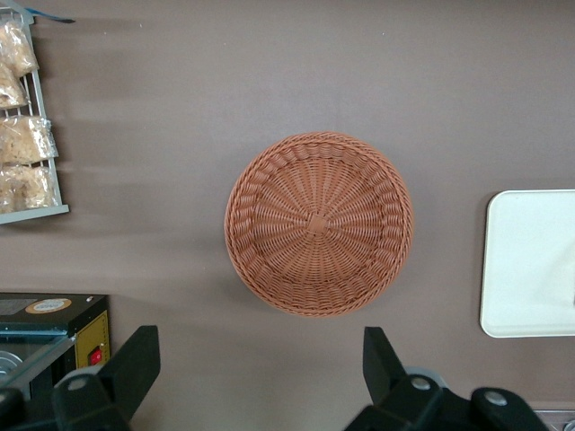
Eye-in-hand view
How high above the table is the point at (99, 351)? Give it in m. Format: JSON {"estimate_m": 0.045}
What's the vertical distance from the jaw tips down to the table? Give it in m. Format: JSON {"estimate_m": 0.436}
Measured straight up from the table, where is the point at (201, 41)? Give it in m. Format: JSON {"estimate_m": 0.000}
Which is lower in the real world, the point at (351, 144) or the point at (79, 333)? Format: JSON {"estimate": "point at (351, 144)"}
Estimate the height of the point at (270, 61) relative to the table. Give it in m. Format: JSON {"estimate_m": 0.000}
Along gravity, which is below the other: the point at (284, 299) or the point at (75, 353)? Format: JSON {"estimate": "point at (284, 299)"}
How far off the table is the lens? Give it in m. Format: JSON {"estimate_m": 0.590}
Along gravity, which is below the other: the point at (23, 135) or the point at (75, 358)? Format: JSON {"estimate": "point at (23, 135)"}
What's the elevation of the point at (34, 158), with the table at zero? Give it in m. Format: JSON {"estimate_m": 0.042}
